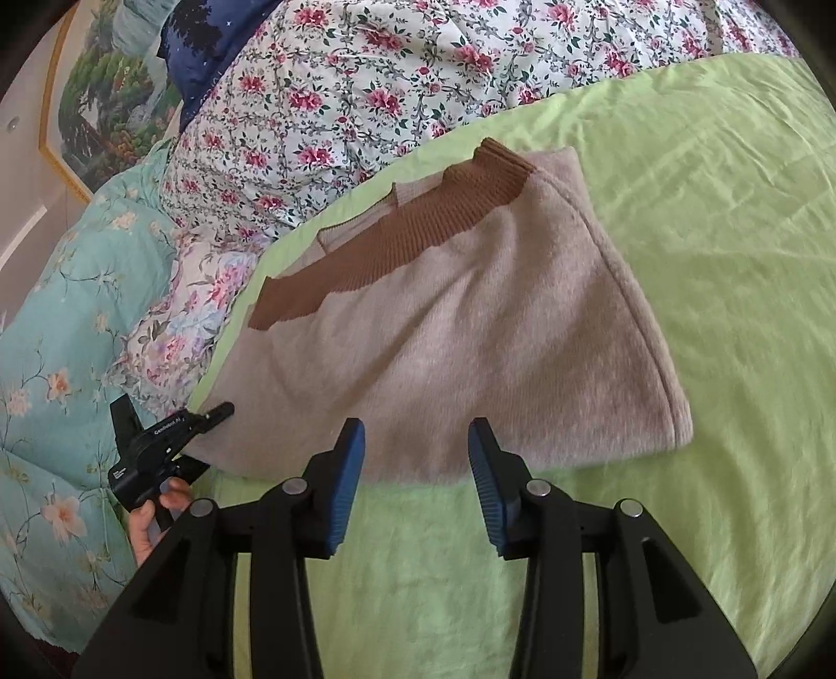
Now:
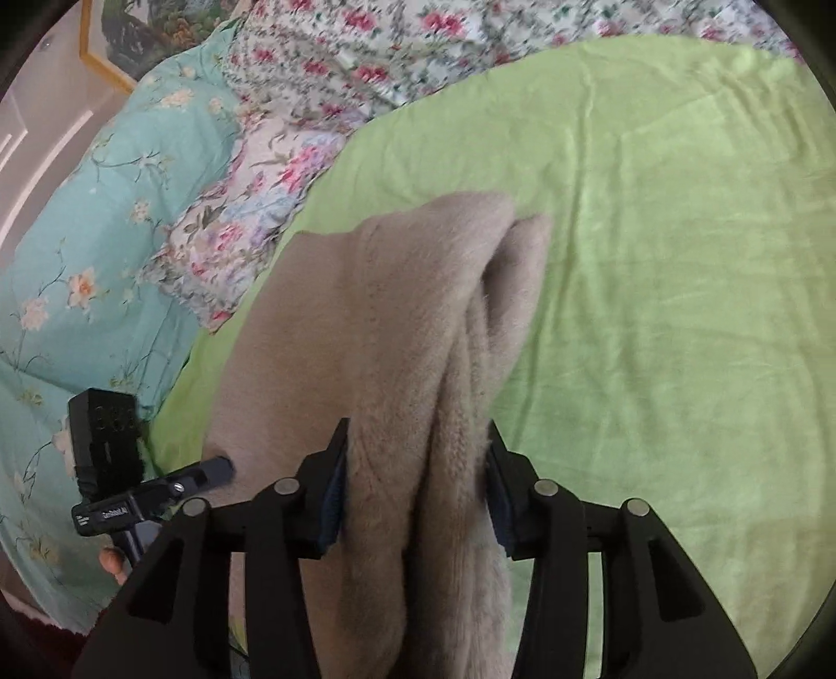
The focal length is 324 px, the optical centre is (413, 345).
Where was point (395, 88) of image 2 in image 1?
[289, 212]
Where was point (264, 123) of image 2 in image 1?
[194, 246]
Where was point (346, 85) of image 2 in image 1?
[254, 212]
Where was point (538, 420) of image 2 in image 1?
hidden
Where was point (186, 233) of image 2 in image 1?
[140, 343]
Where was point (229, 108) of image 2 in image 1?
[166, 231]
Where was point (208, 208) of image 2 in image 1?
[156, 322]
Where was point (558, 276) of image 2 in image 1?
hidden
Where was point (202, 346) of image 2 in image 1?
hidden
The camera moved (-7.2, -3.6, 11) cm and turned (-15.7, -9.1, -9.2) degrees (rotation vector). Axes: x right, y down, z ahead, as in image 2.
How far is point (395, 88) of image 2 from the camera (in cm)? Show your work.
In image 1: (289, 212)
Lens distortion: too large to triangulate
Depth ≈ 37.7 cm
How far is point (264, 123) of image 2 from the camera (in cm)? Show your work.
In image 1: (194, 246)
Lens distortion: too large to triangulate
Depth ≈ 46.3 cm
